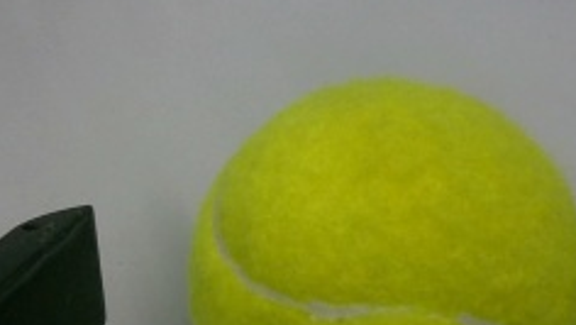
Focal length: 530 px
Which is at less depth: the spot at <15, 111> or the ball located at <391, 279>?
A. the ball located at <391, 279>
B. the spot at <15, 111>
A

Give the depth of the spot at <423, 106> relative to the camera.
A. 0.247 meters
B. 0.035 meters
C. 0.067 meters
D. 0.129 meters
C

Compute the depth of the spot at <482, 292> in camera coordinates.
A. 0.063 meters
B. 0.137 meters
A

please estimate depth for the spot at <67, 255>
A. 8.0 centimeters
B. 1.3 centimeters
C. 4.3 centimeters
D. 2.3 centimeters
A

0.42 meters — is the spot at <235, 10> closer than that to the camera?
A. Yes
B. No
A

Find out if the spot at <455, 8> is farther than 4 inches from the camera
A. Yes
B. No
A

